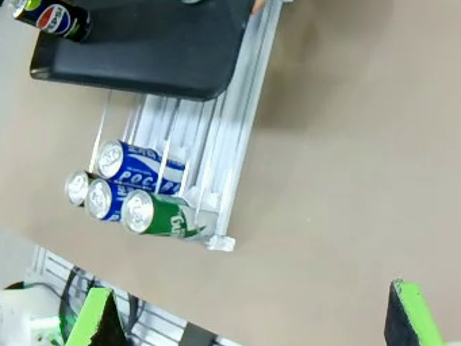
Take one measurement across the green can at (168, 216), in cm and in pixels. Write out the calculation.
True span ≈ 4.7 cm
Endpoints: (165, 235), (172, 196)
Apparent span = √((172 − 165)² + (235 − 196)²) = 40 px
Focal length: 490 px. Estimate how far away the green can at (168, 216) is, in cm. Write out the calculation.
Distance from the camera = focal length × true span / apparent span = 490 × 4.7 / 40 = 57.6 cm
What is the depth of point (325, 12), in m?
0.652
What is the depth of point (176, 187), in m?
0.683
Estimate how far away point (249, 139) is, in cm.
67.0
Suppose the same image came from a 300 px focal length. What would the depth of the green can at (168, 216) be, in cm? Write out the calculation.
Distance from the camera = focal length × true span / apparent span = 300 × 4.7 / 40 = 35.2 cm
